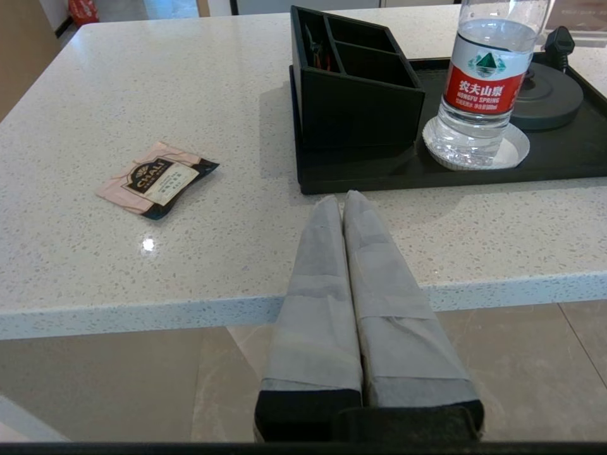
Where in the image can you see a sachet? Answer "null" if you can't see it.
(156, 180)
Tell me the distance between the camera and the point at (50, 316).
about 312 millimeters
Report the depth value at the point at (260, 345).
about 1229 millimeters
